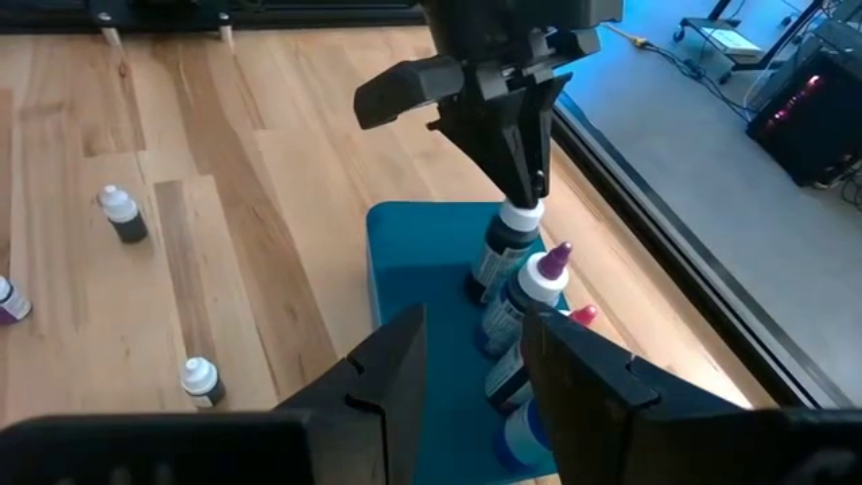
Side of the white-capped bottle @ (202, 381) with respect to the end effector: left or right?
=> left
How far is the cap @ (521, 220) from my fingertips? Answer in mm. Digits only.
=> 179
Along the tool's pointing axis, how far past the tip is the white-capped bottle @ (202, 381)? Answer in mm. Digits only.
=> 101
In the tool frame, what's the up-or-down component of the offset to the white-capped bottle @ (202, 381) from the tool axis? Answer in mm.
=> down 99
